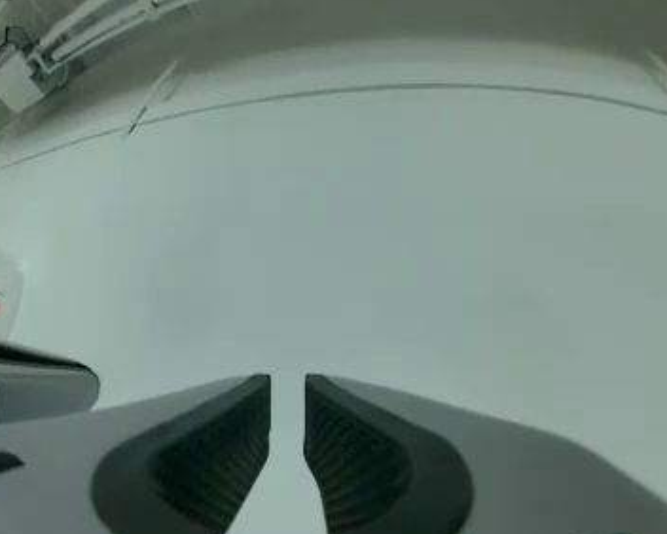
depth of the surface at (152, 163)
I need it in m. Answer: It's about 0.922 m away.
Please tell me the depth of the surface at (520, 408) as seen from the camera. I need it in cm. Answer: Looks like 45.7 cm.
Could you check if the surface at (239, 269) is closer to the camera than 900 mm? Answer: Yep
